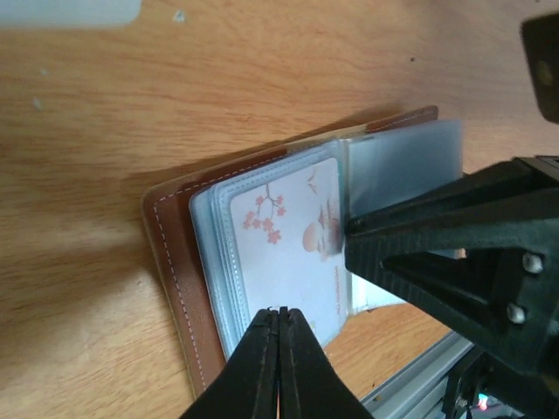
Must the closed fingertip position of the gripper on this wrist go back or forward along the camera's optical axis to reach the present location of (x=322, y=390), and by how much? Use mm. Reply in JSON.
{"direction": "back", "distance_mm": 40}

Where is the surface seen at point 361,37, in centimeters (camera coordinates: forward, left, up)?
(14.6, -3.6, 7.2)

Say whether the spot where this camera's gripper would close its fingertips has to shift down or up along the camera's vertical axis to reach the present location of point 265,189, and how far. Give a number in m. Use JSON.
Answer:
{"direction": "up", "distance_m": 0.040}

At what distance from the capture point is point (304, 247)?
13.5cm

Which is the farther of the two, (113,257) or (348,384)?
(348,384)

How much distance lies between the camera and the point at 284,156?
0.128 m

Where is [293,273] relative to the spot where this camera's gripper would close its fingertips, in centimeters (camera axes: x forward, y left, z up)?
(3.8, -0.6, 0.8)

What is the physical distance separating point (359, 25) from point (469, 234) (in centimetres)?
9.5

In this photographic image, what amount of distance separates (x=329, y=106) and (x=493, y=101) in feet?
0.615

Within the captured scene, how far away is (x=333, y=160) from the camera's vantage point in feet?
0.453

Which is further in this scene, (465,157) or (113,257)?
(465,157)

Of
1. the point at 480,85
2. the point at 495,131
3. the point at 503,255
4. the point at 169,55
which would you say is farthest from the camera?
the point at 495,131

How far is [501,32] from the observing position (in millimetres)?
238

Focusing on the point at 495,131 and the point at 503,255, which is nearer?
the point at 503,255

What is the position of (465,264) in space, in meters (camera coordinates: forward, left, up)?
(0.154, -0.086, -0.026)

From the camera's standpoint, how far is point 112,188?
0.094m

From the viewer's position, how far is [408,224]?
0.436ft

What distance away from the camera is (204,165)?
0.111m

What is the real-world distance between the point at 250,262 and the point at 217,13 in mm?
79

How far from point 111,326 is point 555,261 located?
0.457ft

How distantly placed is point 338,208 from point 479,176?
0.204 feet

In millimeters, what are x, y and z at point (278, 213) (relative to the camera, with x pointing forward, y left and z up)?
(122, -1, -2)

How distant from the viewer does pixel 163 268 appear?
0.356 feet

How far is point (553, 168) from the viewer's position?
0.446ft

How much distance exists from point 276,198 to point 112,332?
6.7 centimetres

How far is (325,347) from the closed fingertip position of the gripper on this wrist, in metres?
0.100

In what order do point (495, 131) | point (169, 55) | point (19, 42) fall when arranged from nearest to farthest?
point (19, 42)
point (169, 55)
point (495, 131)
